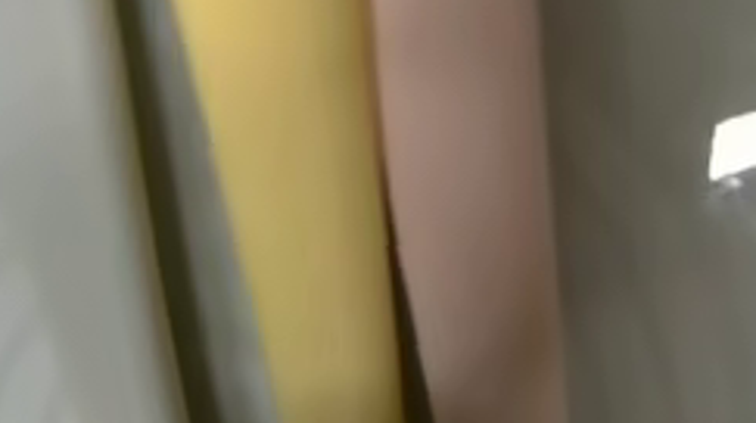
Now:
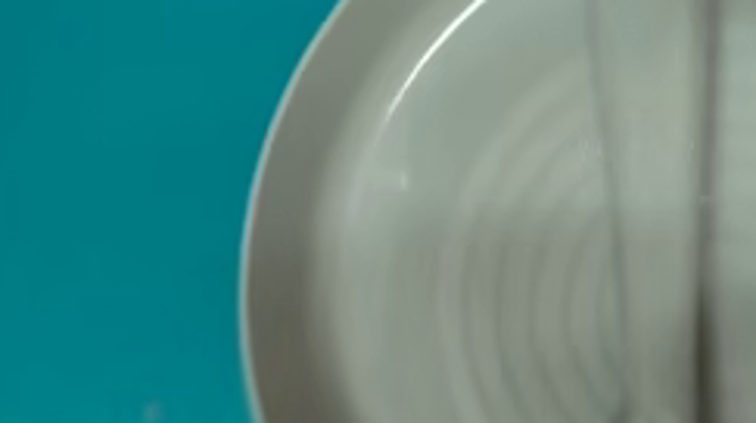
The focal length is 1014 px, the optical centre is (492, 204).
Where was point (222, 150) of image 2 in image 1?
out of view
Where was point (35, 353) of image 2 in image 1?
out of view
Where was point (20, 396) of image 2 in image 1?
out of view
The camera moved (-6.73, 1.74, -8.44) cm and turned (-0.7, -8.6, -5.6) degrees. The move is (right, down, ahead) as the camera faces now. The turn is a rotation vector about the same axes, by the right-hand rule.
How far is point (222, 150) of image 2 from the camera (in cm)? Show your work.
Match in image 1: out of view, so can't triangulate
Depth: about 22.5 cm
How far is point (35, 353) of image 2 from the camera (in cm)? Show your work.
Match in image 1: out of view, so can't triangulate
Depth: about 24.1 cm
